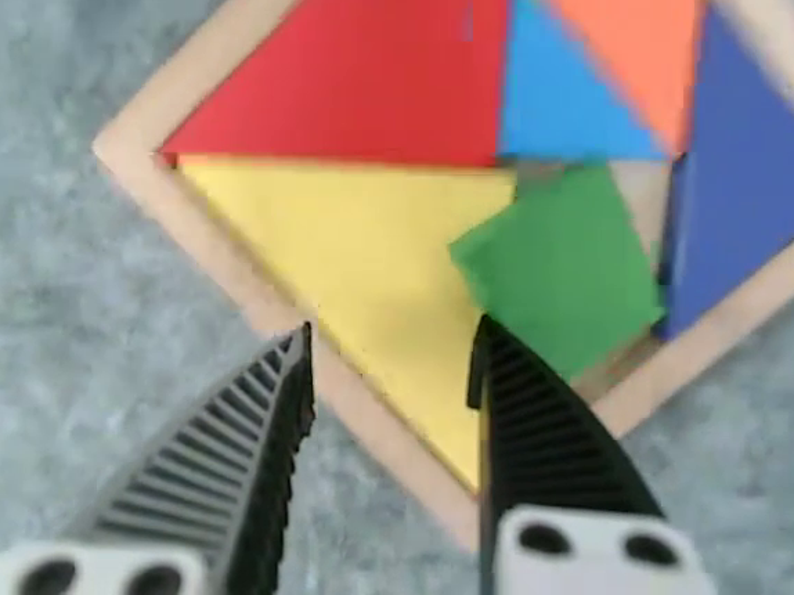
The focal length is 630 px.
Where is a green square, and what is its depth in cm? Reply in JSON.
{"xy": [565, 270], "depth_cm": 11.9}
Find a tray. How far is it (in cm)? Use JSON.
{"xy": [136, 150], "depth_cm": 11.9}
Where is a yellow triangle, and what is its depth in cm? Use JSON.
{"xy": [350, 235], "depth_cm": 12.2}
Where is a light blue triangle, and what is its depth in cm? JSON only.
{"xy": [565, 90], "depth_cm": 11.2}
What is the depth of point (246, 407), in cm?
10.0
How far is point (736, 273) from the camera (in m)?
0.120
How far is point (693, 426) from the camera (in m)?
0.135
